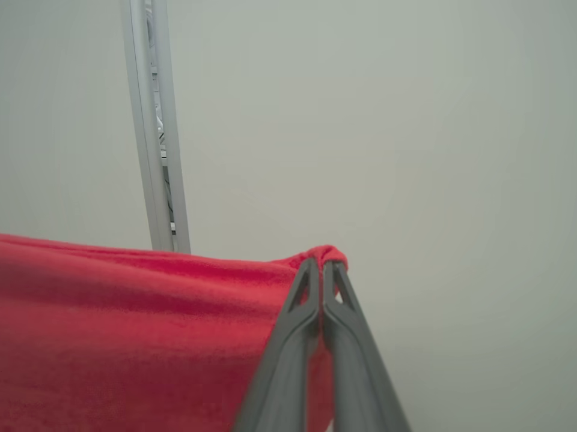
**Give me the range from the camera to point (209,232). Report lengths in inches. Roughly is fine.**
25

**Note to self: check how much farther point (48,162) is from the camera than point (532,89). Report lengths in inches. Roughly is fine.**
8

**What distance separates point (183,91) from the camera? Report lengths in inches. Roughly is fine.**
23

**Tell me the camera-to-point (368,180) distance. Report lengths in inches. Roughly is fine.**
21

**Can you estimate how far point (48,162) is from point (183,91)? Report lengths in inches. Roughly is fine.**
13

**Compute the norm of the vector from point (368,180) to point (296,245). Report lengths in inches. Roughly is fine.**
7

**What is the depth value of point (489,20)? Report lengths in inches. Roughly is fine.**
18

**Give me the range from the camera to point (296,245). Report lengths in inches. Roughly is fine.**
23

